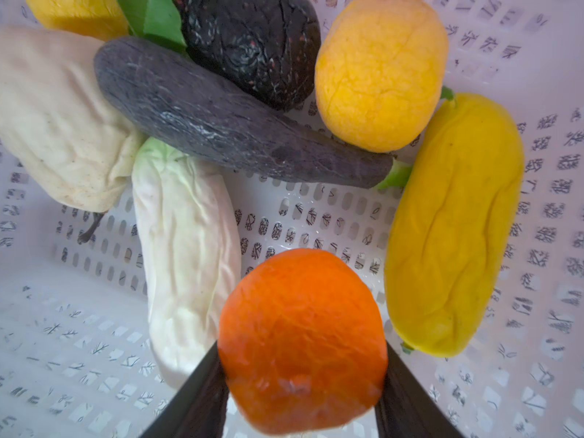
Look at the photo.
The depth offset of the food located at (380, 76) relative to the point at (328, 327) is 0.02 m.
The point at (328, 327) and the food located at (380, 76) sit about 0.09 m from each other.
The point at (352, 129) lies at roughly 0.11 m from the camera.
